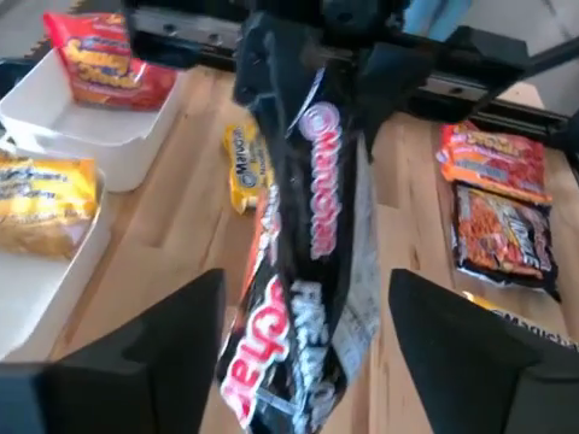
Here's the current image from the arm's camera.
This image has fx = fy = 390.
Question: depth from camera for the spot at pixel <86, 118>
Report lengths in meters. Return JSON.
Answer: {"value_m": 0.474}

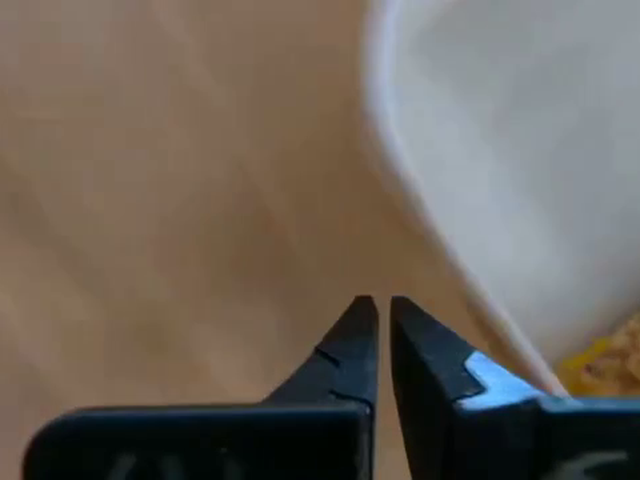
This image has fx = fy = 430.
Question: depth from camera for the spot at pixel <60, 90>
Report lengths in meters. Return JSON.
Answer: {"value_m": 0.133}

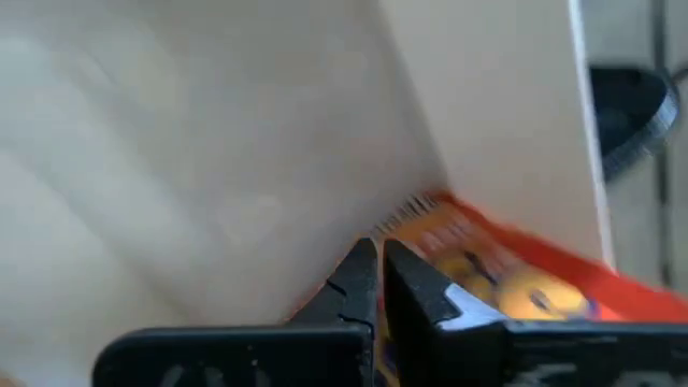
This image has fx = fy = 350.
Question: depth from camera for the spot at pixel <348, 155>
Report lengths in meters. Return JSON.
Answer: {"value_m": 0.142}

